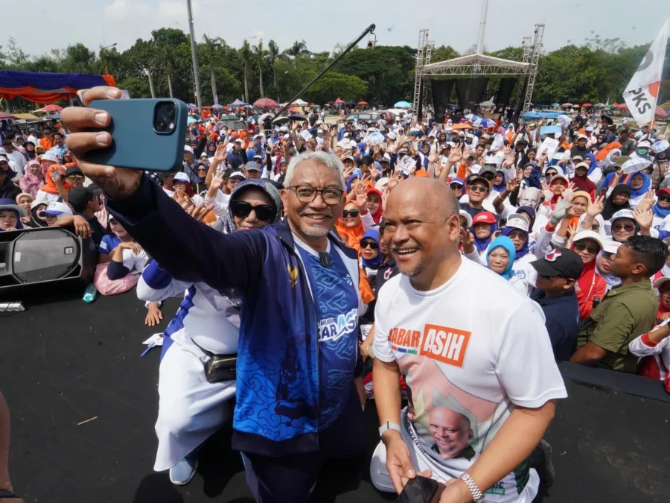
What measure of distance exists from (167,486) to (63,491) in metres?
0.52

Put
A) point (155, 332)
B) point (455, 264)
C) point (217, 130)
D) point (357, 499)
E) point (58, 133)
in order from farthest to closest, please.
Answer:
point (217, 130) > point (58, 133) > point (155, 332) > point (357, 499) > point (455, 264)

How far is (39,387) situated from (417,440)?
2680 millimetres

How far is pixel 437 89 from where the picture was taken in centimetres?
3360

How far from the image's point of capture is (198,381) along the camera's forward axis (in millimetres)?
2136

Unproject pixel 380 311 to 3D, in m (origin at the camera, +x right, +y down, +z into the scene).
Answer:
(0.21, 0.27, 1.79)

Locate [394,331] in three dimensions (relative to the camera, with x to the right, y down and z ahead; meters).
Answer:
(0.25, 0.35, 1.68)

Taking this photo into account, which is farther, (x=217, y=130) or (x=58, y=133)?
(x=217, y=130)

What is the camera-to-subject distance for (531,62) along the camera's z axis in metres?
30.6

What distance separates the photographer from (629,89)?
9294 mm

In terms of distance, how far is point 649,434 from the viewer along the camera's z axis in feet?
7.67

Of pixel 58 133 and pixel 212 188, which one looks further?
pixel 58 133

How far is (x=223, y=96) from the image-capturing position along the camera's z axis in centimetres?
4975

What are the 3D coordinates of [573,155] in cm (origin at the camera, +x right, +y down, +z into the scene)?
(646, -260, 1061)

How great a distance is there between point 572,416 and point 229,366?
2.16 meters

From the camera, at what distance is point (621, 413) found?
249 centimetres

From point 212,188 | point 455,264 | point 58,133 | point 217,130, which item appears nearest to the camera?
point 455,264

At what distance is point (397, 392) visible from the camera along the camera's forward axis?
1.84 meters

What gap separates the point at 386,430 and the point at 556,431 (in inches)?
53.0

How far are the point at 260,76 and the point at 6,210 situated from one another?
54.5 meters

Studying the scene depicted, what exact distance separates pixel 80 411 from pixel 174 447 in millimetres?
1014

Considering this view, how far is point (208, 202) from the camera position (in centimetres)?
435

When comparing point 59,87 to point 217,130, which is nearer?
point 59,87
